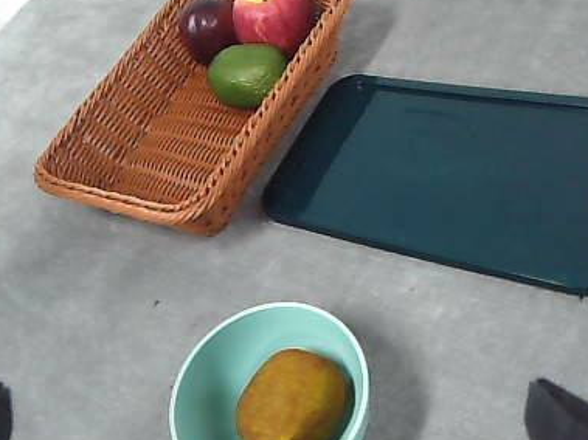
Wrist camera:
Give the depth of the spot at column 536, row 305 relative to the camera. In cm, please.

44.0 cm

Does the spot at column 180, row 245 lie beyond 100 cm of the camera?

Nope

the spot at column 127, row 338 further than 100 cm from cam

Nope

distance from camera to the spot at column 370, row 240 in cm?

50.5 cm

